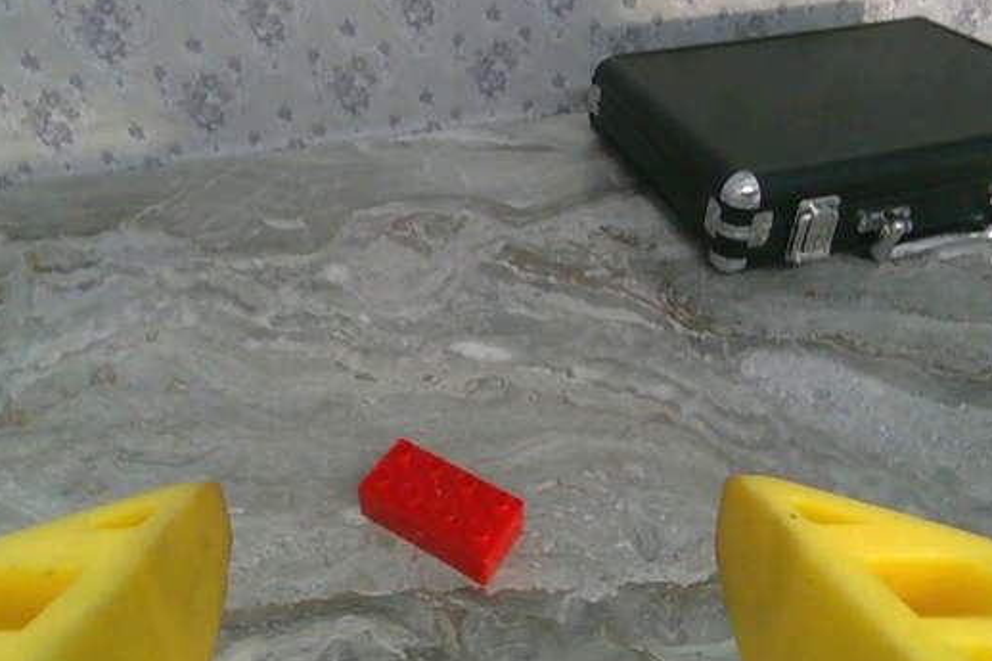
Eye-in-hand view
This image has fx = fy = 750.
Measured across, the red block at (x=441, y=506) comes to 3.5 centimetres.
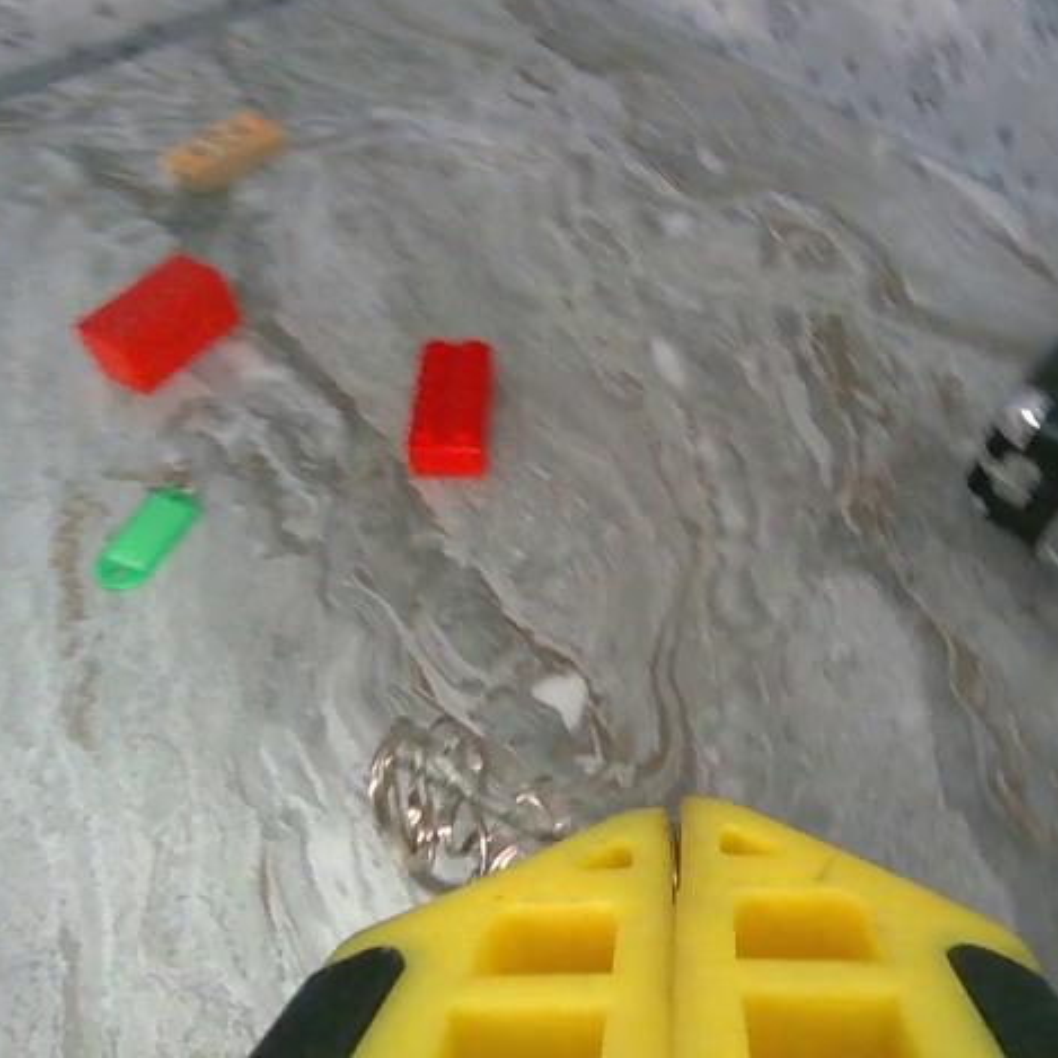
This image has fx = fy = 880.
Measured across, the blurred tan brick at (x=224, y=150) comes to 3.5 centimetres.
